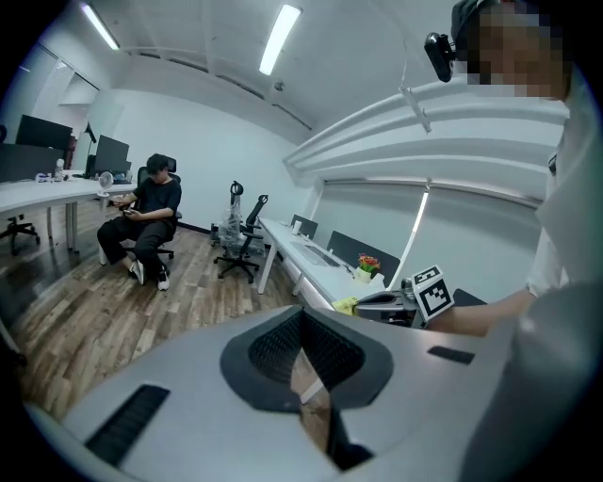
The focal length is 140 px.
**In this picture, how far from the camera is pixel <275, 216>? Reply in plain English.**
The camera sees pixel <275, 216> at a depth of 3.1 m.

**So which is further, pixel <277, 209> or pixel <352, 252>? Reply in plain English.**
Between pixel <277, 209> and pixel <352, 252>, the one lying at greater depth is pixel <277, 209>.

**Say the depth of pixel <245, 152>. Reply in plain English.**
From where the picture was taken, pixel <245, 152> is about 2.5 m away.

**Which one is more in the foreground, pixel <306, 172> or pixel <332, 195>? Reply in plain English.**
Of pixel <306, 172> and pixel <332, 195>, the lower depth value goes to pixel <332, 195>.

**How far off is pixel <366, 209> from whoever took this picture? Reply in plain English.**
Pixel <366, 209> is at a depth of 1.6 m.

